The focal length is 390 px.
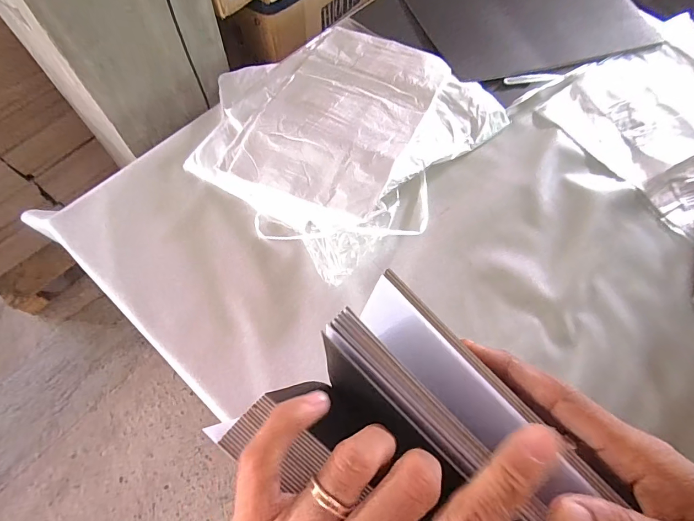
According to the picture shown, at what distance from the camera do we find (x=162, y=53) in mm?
664

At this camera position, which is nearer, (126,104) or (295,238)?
(295,238)

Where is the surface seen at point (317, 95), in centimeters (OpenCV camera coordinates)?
(-5.1, -28.3, 66.2)

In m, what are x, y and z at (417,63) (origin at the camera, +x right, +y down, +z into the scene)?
(0.129, -0.362, 0.712)

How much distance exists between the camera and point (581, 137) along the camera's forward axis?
0.72 meters

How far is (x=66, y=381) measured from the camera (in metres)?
1.22

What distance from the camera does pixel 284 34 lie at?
845 millimetres

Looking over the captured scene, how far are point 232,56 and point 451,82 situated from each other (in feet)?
1.82

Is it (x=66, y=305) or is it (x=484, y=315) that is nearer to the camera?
(x=484, y=315)

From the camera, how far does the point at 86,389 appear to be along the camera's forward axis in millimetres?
1223

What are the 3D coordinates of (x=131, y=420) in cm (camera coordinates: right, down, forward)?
(-66.3, 49.2, 119.0)

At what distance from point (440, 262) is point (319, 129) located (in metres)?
0.29

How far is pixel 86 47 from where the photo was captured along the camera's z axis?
57.9cm

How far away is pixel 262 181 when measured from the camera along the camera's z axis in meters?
0.61

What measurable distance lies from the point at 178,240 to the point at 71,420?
0.98 meters

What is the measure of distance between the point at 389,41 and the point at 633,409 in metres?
0.73

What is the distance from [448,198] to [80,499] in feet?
4.32

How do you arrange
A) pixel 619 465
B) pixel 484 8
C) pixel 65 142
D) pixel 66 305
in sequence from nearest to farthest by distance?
pixel 619 465
pixel 484 8
pixel 65 142
pixel 66 305

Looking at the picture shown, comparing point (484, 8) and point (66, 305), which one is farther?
point (66, 305)

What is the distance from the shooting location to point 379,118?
2.112 ft

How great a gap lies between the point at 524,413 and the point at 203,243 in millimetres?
524

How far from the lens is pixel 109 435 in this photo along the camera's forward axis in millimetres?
1175

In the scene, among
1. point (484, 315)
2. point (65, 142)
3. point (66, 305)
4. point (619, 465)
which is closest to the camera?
point (619, 465)
